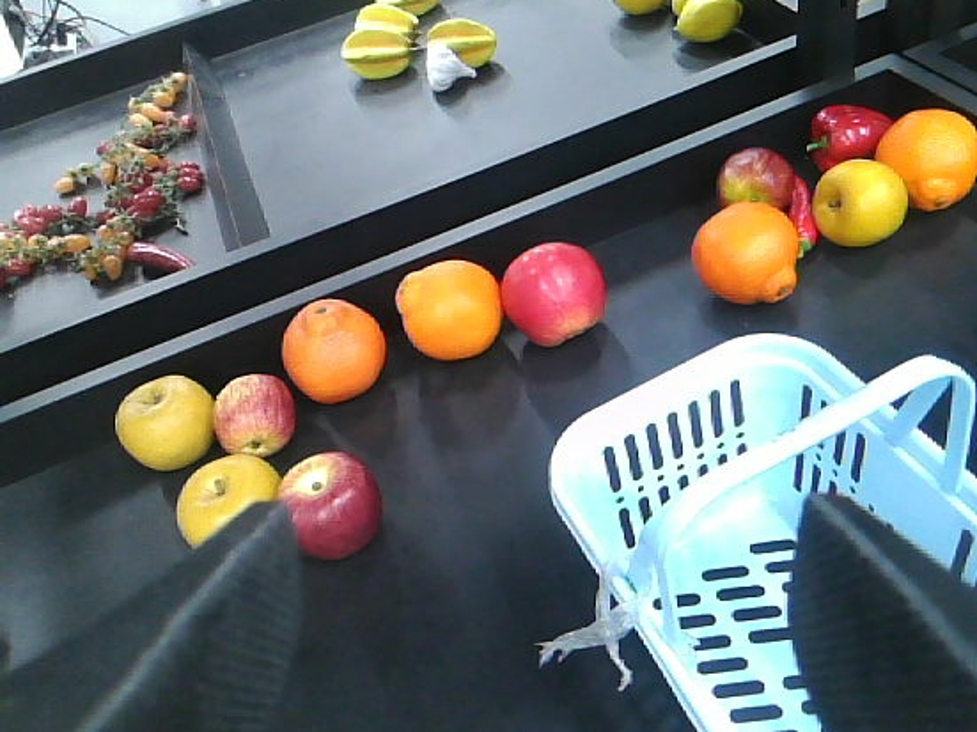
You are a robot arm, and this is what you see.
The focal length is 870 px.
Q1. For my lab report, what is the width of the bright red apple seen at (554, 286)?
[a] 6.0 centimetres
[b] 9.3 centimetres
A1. b

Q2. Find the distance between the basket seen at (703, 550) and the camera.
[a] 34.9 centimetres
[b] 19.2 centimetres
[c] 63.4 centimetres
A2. c

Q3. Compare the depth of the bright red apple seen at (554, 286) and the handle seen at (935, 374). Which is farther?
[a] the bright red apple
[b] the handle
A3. a

